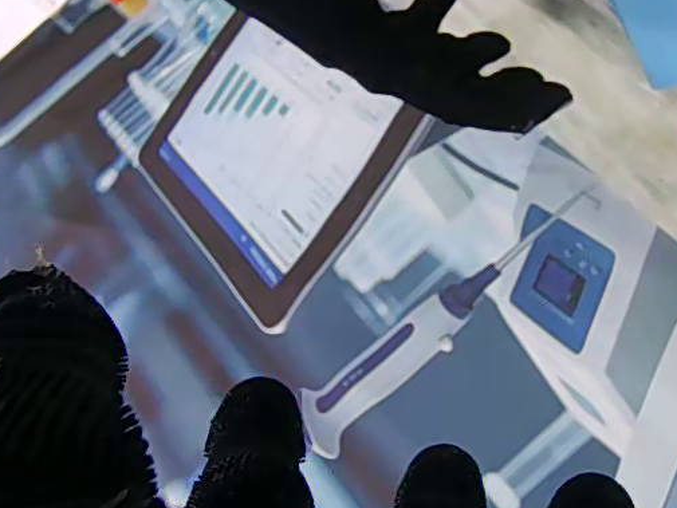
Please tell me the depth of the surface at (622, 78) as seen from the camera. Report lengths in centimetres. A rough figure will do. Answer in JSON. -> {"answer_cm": 42}
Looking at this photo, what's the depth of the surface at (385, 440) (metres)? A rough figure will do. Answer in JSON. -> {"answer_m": 0.71}
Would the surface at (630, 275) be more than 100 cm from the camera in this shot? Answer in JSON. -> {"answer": false}
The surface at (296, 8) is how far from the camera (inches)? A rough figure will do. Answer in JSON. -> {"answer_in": 12}
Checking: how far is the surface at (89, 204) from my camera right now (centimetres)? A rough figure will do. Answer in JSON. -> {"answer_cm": 105}
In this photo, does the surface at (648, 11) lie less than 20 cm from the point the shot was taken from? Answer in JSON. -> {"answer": false}
